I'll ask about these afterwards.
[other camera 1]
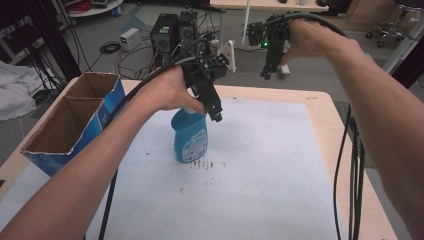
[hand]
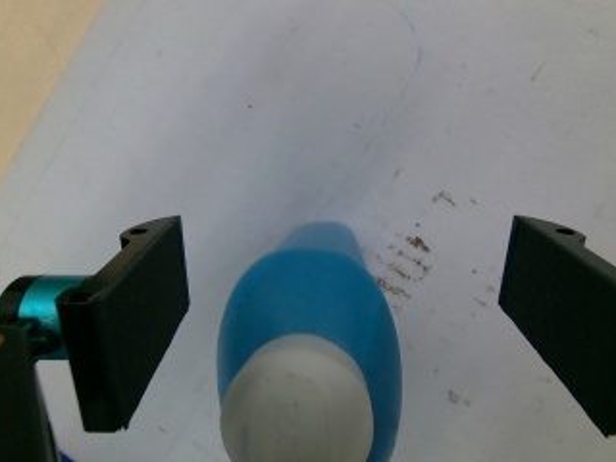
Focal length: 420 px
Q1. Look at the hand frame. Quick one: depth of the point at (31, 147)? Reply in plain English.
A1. Around 29.0 centimeters.

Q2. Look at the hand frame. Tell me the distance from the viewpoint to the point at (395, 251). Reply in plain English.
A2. Around 27.2 centimeters.

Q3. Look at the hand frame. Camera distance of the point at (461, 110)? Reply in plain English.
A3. 26.4 centimeters, roughly.

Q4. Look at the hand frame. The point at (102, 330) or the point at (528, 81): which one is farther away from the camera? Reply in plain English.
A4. The point at (528, 81), it's more distant.

